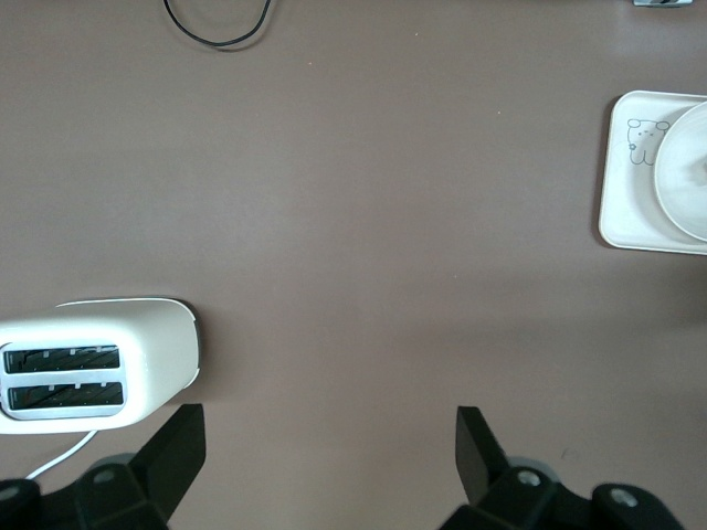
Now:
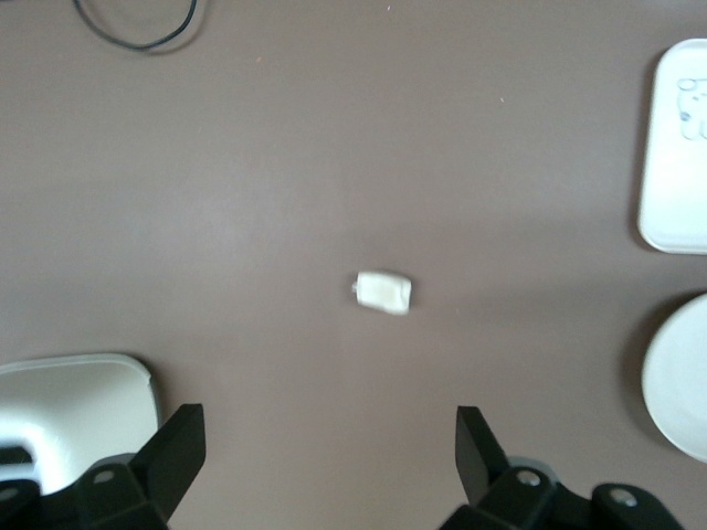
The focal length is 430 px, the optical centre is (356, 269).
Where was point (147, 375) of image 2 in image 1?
[193, 315]
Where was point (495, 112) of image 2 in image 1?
[493, 121]
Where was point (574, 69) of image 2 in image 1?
[554, 94]
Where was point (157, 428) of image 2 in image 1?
[197, 362]
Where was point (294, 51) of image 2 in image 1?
[339, 59]
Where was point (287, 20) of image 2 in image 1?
[336, 35]
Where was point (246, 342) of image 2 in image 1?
[280, 293]
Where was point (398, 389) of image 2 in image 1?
[403, 338]
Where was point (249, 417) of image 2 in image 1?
[276, 357]
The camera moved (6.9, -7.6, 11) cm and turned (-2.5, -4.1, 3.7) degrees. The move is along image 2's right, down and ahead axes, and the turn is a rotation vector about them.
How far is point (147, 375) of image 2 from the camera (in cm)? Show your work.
Same point in image 1: (193, 315)
Lens distortion: small
Without the rotation = (193, 315) rotated by (2.5, 4.1, -3.7) degrees = (230, 304)
Parallax in x = 230 - 147 = 83 px
Pixels from centre = 230 - 356 = -126 px
Depth = (focal length * move right - pixels from centre * move ahead) / parallax = (430 * 6.9 - (-126) * 11) / 83 = (2967 - (-1386)) / 83 = 4353 / 83 = 52.4 cm
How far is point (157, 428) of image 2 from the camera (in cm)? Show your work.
Same point in image 1: (197, 362)
Lens distortion: small
Without the rotation = (197, 362) rotated by (2.5, 4.1, -3.7) degrees = (238, 349)
Parallax in x = 238 - 157 = 81 px
Pixels from centre = 238 - 356 = -118 px
Depth = (focal length * move right - pixels from centre * move ahead) / parallax = (430 * 6.9 - (-118) * 11) / 81 = (2967 - (-1298)) / 81 = 4265 / 81 = 52.7 cm
